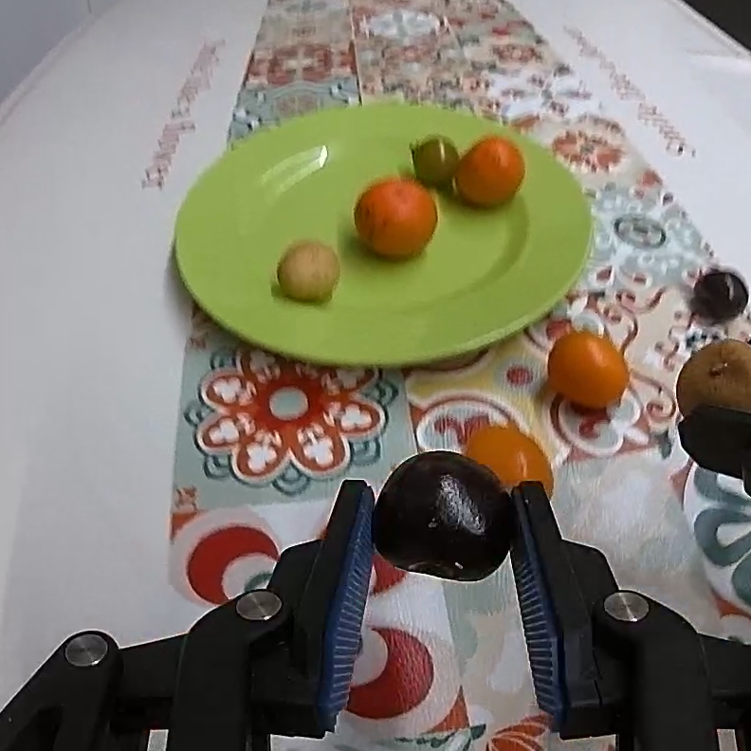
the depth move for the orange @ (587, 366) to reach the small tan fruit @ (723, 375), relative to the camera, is closer
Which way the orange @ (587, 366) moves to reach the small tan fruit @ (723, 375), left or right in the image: right.
